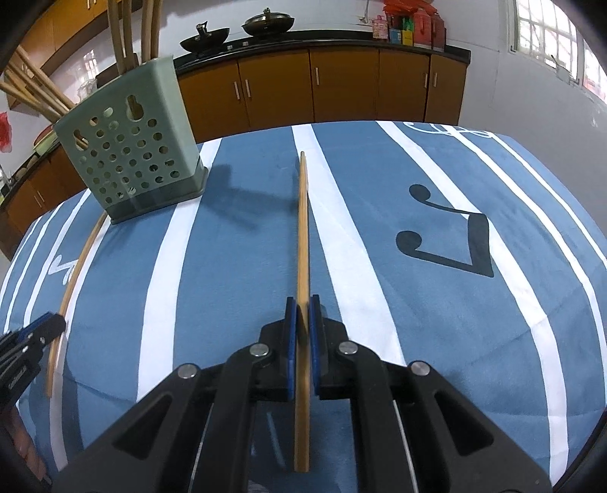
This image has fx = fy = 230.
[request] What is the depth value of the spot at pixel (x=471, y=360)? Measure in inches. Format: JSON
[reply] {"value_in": 3.8}
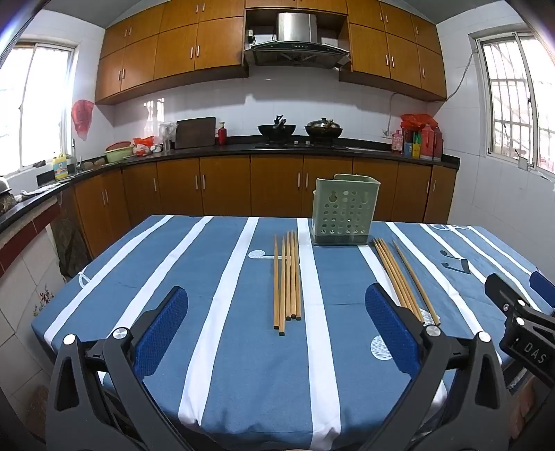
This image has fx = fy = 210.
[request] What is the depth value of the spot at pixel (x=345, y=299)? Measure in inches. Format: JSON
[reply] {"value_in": 11.5}
